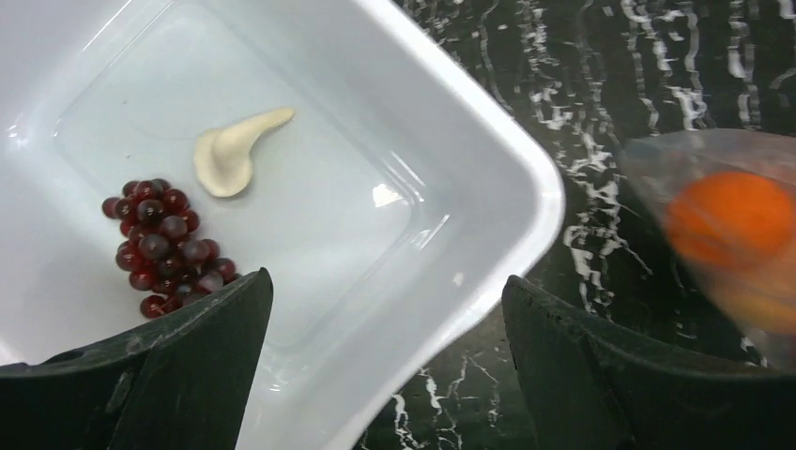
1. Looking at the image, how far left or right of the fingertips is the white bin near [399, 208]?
0.009 meters to the right.
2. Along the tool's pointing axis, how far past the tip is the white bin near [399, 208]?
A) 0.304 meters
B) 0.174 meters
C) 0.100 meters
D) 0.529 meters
B)
